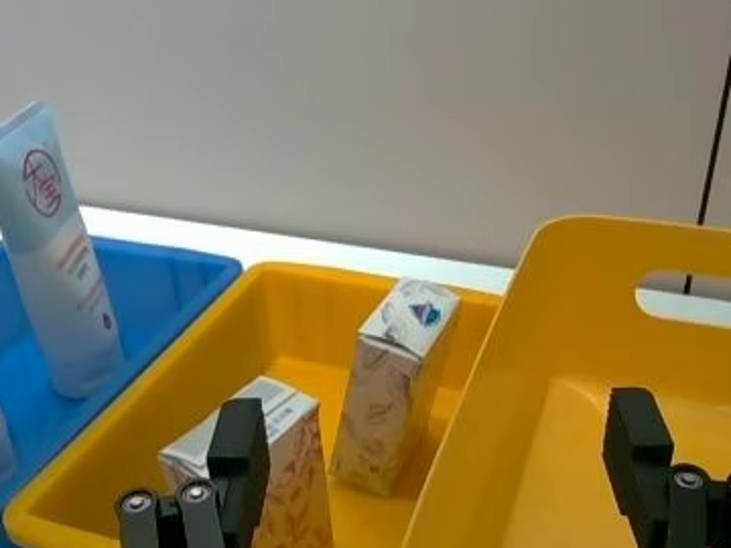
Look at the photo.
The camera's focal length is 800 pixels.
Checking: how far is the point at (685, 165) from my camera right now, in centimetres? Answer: approx. 51.3cm
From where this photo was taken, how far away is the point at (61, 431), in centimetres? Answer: approx. 37.3cm
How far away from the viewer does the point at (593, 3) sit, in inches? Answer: approx. 19.1in
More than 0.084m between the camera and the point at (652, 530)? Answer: yes
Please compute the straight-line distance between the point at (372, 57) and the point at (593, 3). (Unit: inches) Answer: approx. 6.1in
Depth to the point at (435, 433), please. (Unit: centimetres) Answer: approx. 45.2cm
